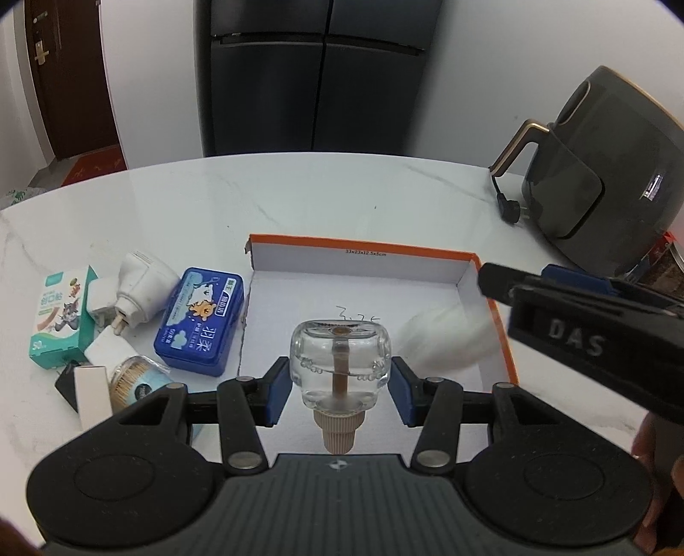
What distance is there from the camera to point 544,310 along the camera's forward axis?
9.0cm

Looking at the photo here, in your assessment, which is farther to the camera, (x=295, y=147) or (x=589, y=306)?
(x=295, y=147)

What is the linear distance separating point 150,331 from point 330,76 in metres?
1.094

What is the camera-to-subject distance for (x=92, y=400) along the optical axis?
154 mm

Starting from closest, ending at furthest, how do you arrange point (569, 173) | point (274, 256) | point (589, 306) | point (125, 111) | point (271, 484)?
1. point (271, 484)
2. point (589, 306)
3. point (274, 256)
4. point (569, 173)
5. point (125, 111)

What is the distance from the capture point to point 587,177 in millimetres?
302

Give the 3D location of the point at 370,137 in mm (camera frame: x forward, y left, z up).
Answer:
(1226, -124, 652)

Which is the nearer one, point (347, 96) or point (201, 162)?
point (201, 162)

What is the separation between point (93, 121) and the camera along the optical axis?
138.5cm

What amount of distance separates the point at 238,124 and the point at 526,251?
1089 mm

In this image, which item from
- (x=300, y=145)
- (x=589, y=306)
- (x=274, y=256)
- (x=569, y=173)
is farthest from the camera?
(x=300, y=145)

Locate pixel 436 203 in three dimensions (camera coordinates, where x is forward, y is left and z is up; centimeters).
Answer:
(42.9, -13.6, 12.8)

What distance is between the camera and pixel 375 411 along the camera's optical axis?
24.4cm

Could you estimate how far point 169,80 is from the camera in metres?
0.799

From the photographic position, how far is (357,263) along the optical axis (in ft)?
1.010

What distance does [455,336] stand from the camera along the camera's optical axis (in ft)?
0.953

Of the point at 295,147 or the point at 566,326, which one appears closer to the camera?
the point at 566,326

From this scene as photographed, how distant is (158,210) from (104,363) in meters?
0.222

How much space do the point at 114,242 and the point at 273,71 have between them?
0.929 metres

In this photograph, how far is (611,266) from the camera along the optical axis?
13.91 inches

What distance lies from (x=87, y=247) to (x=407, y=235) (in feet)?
1.323

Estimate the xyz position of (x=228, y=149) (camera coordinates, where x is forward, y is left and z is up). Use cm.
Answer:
(113.0, 45.0, 57.4)

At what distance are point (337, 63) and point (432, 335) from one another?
3.521 ft
